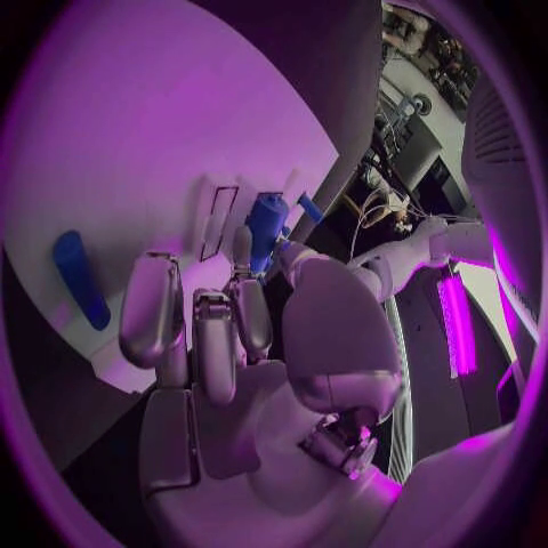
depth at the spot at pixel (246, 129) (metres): 0.08
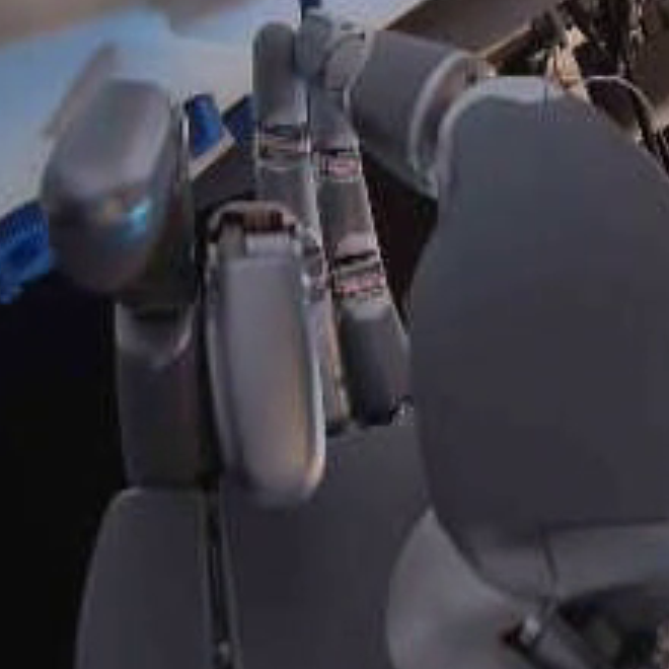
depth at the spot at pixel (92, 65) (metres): 0.11
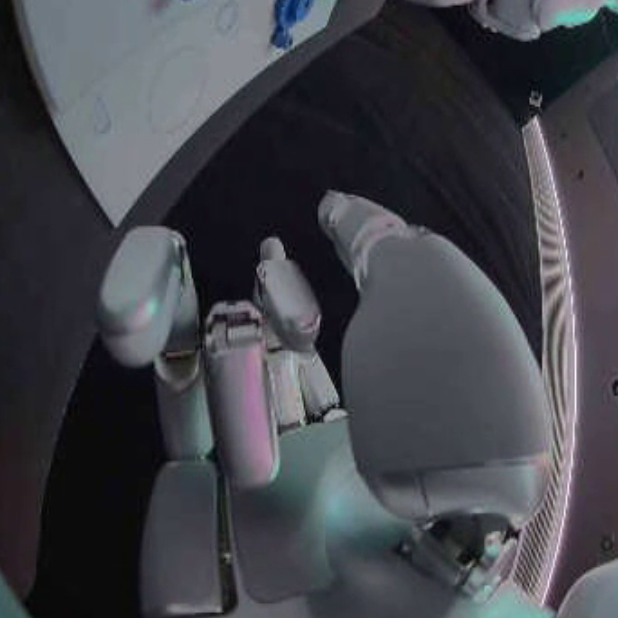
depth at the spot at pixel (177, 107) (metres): 0.16
